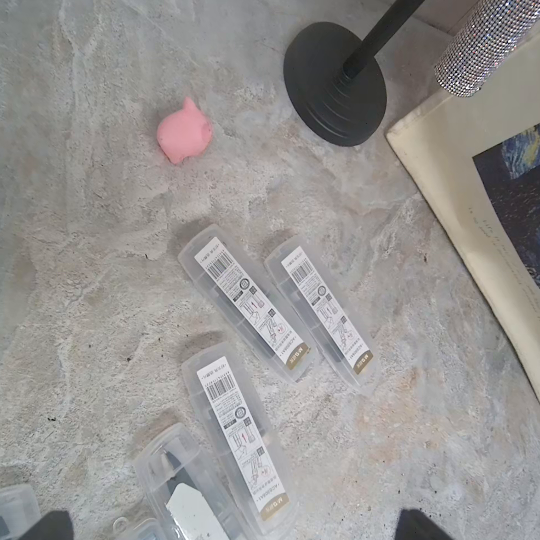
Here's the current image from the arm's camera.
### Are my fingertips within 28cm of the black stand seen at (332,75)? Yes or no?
no

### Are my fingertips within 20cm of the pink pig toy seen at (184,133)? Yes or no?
no

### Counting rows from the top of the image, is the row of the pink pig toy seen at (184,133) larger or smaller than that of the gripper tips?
smaller

